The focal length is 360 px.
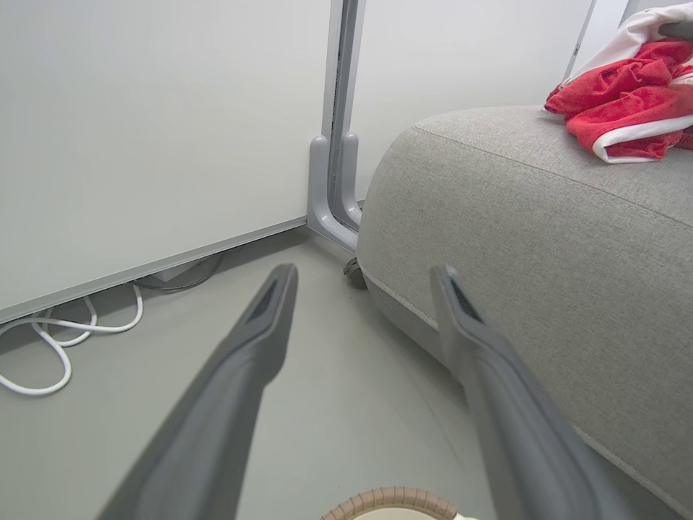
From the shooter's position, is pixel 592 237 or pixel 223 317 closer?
pixel 592 237

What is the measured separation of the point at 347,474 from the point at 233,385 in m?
0.394

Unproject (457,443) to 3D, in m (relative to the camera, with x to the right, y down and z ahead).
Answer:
(0.139, 0.230, 0.435)

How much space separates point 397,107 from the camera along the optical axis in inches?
29.36

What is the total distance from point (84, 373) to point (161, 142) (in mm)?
319

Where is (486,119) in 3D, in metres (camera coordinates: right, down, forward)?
(0.163, -0.164, 0.391)

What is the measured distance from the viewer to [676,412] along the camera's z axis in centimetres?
24.7

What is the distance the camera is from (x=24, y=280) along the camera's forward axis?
449mm

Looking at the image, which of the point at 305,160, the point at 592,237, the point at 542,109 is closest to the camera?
the point at 592,237

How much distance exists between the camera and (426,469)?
0.408m

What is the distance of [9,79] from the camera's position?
0.350m

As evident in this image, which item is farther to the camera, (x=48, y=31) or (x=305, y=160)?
(x=305, y=160)

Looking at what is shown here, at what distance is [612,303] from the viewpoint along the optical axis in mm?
267

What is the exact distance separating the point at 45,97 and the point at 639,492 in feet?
2.298

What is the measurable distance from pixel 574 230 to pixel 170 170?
50.0 centimetres

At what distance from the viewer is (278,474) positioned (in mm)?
395

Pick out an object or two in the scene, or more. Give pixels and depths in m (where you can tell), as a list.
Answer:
- white cable [58,339]
- seat [636,253]: 0.252 m
- grey metal post [337,144]: 0.692 m

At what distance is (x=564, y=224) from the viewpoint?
287mm
